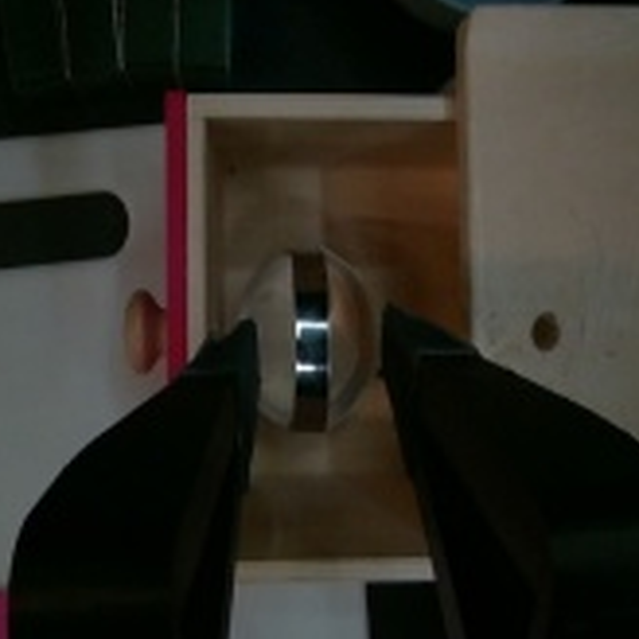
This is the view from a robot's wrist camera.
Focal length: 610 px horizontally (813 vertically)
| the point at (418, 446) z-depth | 0.124 metres |
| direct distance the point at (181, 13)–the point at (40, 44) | 0.056 metres |
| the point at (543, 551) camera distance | 0.074 metres |
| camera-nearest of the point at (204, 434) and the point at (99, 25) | the point at (204, 434) |
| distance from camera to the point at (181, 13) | 0.235 metres |
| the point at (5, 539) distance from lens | 0.247 metres |
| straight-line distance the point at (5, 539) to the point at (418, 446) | 0.200 metres |
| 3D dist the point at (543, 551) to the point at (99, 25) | 0.221 metres |
